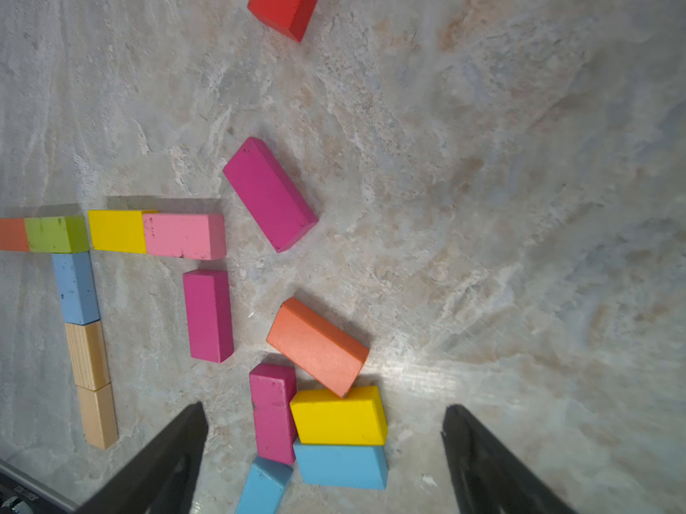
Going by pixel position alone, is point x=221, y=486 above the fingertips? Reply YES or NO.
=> NO
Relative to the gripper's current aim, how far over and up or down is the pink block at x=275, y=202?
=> 0.034 m left / 0.038 m up
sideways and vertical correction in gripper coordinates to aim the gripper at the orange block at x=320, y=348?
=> 0.007 m left / 0.038 m down
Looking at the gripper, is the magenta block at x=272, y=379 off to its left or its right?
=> Left
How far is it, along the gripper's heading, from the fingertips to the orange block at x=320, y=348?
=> 0.072 m
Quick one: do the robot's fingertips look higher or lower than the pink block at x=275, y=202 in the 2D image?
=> Lower
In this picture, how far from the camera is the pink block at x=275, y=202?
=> 0.173 m
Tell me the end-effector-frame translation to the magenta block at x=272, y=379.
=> 0.040 m left / 0.069 m down / 0.078 m forward
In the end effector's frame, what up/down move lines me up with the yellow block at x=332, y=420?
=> 0.081 m down
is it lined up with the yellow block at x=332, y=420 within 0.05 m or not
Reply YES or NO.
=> NO
